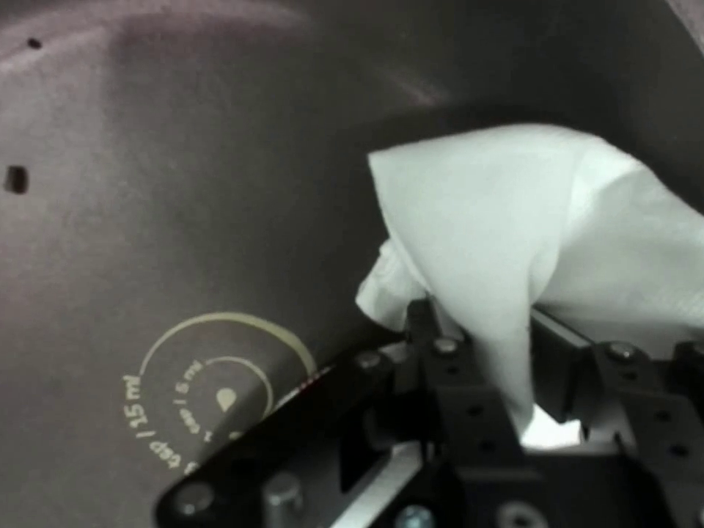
sensor-to-pixel column 275, row 504 distance (cm)	8
distance pixel column 496, row 281 to pixel column 162, row 403 (cm)	12
nearer to lens (pixel column 496, row 281 / pixel column 4, row 424)	pixel column 496, row 281
pixel column 162, row 403 vs pixel column 35, row 84 depth delta (cm)	3
estimated depth of pixel column 139, row 182 (cm)	16
pixel column 2, row 198 z distance from camera (cm)	16
